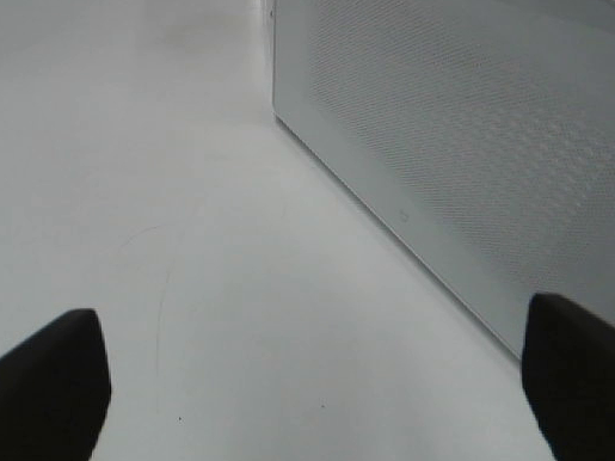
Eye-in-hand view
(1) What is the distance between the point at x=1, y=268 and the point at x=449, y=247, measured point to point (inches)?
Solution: 13.0 in
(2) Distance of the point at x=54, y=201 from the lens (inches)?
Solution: 19.3 in
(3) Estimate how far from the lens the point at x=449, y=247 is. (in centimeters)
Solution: 42.2 cm
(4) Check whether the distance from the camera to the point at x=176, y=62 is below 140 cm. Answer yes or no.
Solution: yes
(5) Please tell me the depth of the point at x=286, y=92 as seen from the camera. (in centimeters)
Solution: 51.9 cm
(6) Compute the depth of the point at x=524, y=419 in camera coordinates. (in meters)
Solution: 0.393 m
